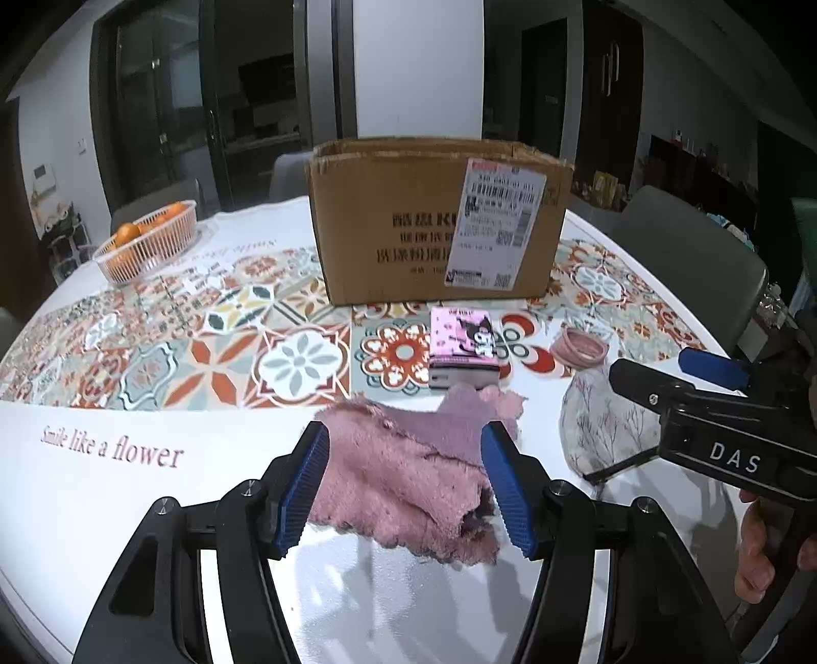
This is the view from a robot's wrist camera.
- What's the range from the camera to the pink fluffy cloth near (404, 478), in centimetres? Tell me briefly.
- Roughly 14.7 cm.
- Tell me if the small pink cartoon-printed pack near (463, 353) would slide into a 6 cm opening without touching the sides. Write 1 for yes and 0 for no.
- 1
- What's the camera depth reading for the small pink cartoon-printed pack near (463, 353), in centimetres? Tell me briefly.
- Around 22.0 cm.
